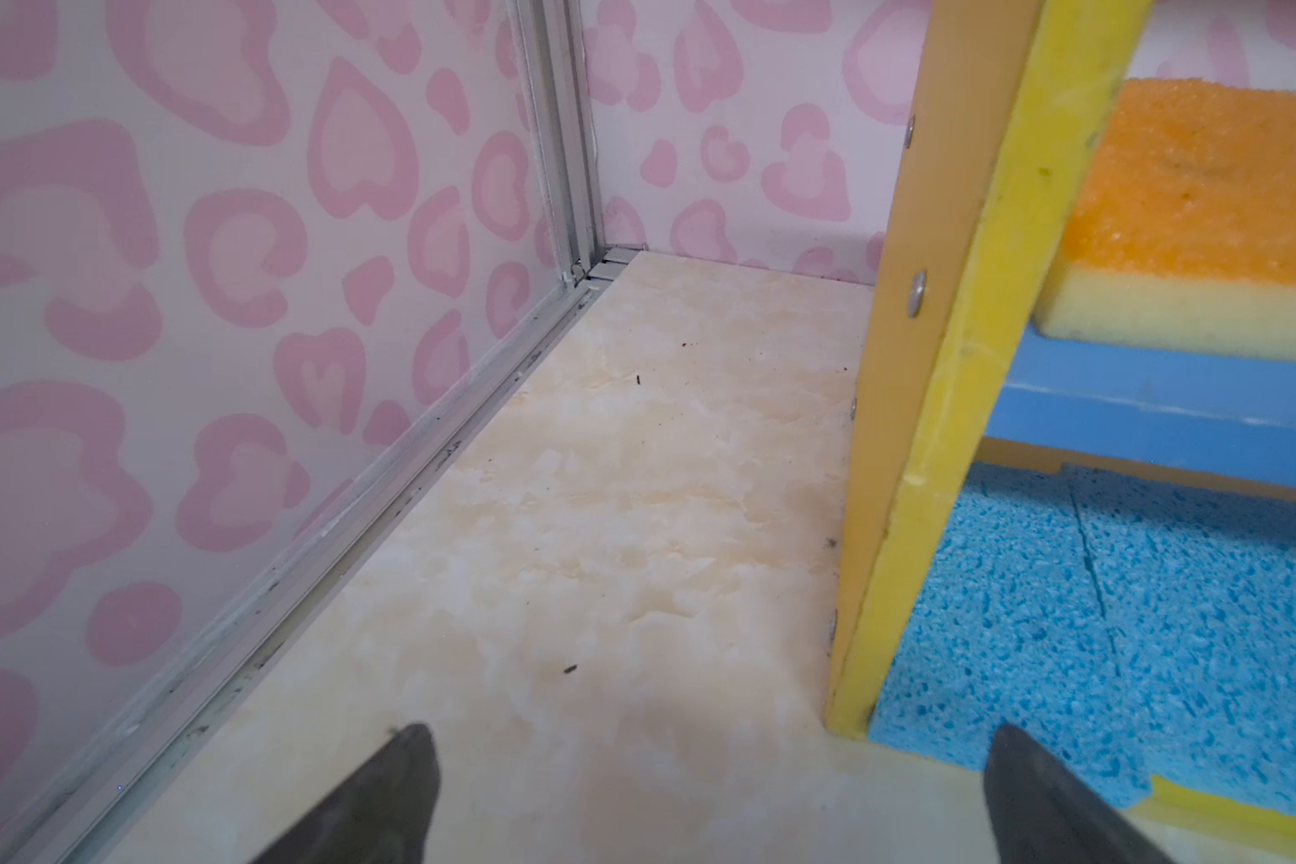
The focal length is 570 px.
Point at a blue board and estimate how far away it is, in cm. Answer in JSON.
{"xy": [1168, 421], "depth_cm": 9.7}
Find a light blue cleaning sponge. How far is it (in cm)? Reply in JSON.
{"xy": [1005, 653], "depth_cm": 18.9}
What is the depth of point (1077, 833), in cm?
7.1
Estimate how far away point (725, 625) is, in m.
0.227
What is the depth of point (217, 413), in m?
0.265
